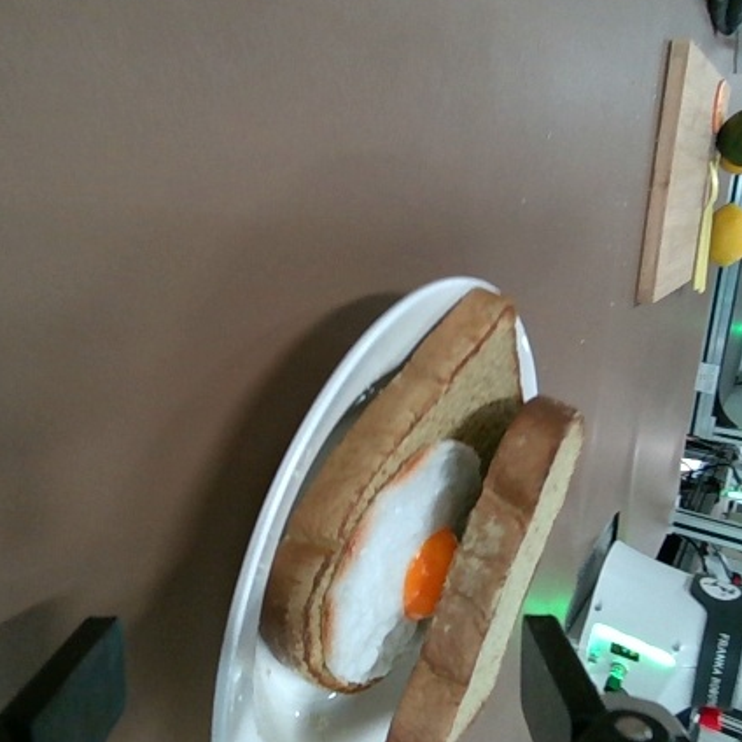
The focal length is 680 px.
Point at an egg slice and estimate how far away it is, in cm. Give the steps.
Pixel: (433, 492)
Edges: (340, 677), (450, 440)
Size in the image = √((450 - 340)² + (677 - 440)²) = 261 px
True size ≈ 8.6 cm
Distance from the camera = focal length × true size / size in the image = 680 × 8.6 / 261 = 22.4 cm
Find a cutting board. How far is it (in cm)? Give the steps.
Pixel: (685, 137)
Edges: (664, 296), (700, 51)
Size in the image = √((700 - 664)² + (296 - 51)²) = 248 px
True size ≈ 23.9 cm
Distance from the camera = focal length × true size / size in the image = 680 × 23.9 / 248 = 65.5 cm
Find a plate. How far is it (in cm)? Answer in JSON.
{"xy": [280, 728], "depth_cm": 23.0}
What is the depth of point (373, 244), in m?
0.245
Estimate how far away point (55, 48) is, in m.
0.134
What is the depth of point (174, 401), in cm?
17.7
